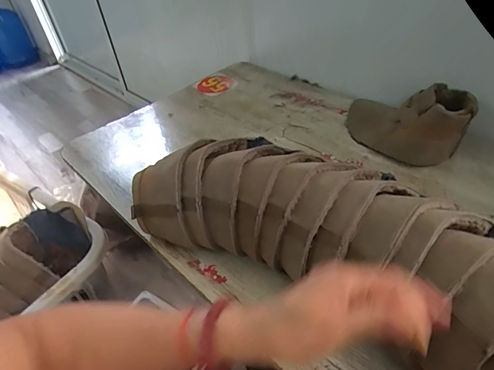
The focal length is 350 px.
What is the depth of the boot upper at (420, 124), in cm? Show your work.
Opposite edges: (347, 129), (478, 102)
Actual span ≈ 26.1 cm
Apparent span = √((478 − 347)² + (129 − 102)²) = 134 px
Distance = focal length × actual span ÷ apparent span = 350 × 26.1 ÷ 134 = 68.2 cm
